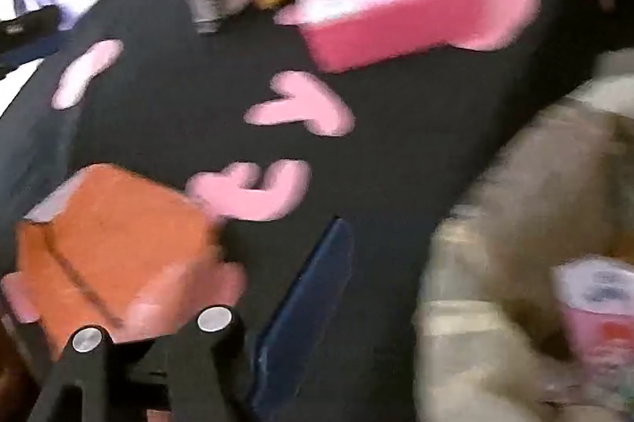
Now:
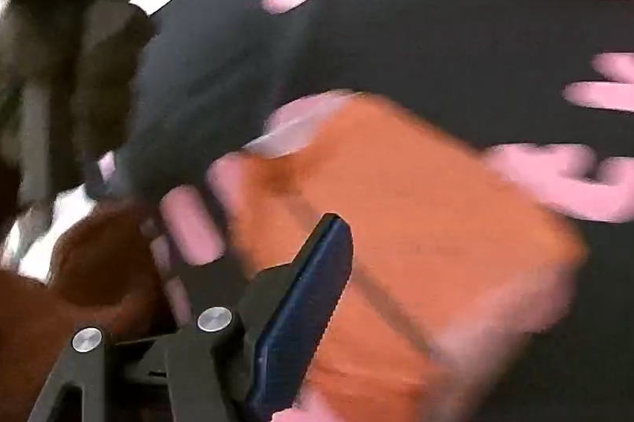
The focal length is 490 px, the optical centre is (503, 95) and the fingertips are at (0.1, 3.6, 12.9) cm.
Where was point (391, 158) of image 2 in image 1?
[111, 206]
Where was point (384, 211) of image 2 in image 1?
[105, 247]
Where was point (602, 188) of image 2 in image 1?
[264, 192]
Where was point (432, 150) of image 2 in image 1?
[140, 193]
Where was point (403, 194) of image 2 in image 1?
[115, 230]
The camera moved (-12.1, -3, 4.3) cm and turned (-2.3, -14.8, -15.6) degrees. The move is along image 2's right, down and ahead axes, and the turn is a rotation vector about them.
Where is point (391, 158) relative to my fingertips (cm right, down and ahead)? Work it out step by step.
Match in image 1: (111, 206)
Lens distortion: too large to triangulate
Estimated depth ≈ 21.8 cm
Right of the camera ≈ -5.1 cm
Down from the camera ≈ 2.9 cm
Offset = (right, down, depth) - fingertips = (-5.1, 2.9, 21.8) - (0.1, 3.6, 12.9) = (-5.2, -0.7, 8.9) cm
If I closed now, would that point be between the fingertips? no
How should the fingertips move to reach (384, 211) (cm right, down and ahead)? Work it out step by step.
Match in image 1: (105, 247)
Lens distortion: too large to triangulate
Estimated depth ≈ 19.5 cm
Right of the camera ≈ -5.0 cm
Down from the camera ≈ 4.9 cm
Offset = (right, down, depth) - fingertips = (-5.0, 4.9, 19.5) - (0.1, 3.6, 12.9) = (-5.1, 1.3, 6.6) cm
If I closed now, would that point be between the fingertips? no
